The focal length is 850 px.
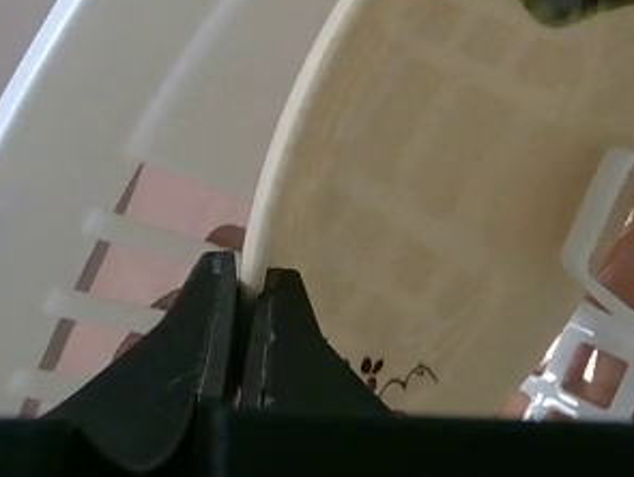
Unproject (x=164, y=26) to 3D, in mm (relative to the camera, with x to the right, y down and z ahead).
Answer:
(-35, -48, 189)

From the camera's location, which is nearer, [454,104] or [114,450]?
[114,450]

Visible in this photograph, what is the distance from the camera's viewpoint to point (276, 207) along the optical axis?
12.5 centimetres

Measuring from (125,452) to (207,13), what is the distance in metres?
0.141

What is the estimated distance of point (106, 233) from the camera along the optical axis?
0.208 meters

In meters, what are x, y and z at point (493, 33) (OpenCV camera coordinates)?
(0.036, -0.042, 0.170)

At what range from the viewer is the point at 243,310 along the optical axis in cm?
12.4

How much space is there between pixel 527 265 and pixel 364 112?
3.40 inches

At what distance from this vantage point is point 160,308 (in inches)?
9.02

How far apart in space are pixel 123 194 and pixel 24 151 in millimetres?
27

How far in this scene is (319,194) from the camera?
150mm

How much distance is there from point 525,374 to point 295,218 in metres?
0.110

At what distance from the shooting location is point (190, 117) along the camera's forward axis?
0.204 meters

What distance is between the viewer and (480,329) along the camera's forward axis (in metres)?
0.216

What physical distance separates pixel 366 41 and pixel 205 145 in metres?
0.080

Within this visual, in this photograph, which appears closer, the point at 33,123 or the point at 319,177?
the point at 319,177

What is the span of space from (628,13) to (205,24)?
0.097 meters

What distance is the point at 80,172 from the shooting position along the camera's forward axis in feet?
0.646

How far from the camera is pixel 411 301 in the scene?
0.192 m

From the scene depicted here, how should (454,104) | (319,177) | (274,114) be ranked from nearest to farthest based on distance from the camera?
(319,177)
(454,104)
(274,114)

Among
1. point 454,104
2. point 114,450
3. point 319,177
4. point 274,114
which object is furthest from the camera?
point 274,114

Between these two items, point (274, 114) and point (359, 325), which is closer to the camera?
point (359, 325)

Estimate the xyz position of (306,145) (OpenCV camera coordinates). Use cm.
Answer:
(-0.2, -1.5, 13.1)
